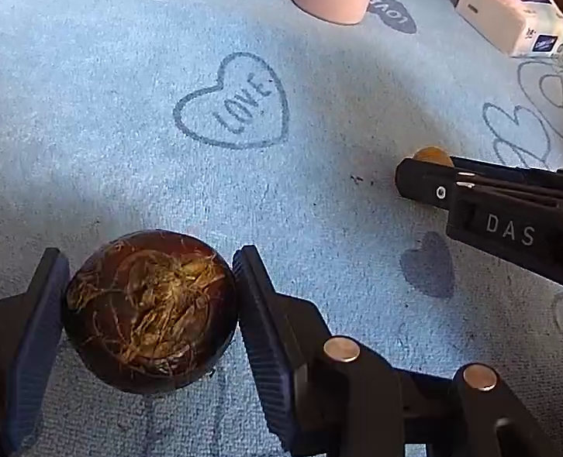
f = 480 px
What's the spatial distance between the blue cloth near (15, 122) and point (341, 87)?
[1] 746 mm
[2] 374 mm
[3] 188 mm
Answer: [3]
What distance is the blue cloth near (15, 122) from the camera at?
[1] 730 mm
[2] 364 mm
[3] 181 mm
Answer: [3]
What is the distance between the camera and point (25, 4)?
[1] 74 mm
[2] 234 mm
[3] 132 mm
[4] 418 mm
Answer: [2]
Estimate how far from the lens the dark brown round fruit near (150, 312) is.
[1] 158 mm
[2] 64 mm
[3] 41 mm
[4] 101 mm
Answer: [4]
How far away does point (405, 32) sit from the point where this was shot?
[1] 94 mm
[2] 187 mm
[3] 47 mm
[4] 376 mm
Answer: [4]
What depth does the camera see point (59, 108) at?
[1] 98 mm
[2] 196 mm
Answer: [2]
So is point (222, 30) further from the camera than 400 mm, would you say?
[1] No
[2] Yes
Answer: [1]
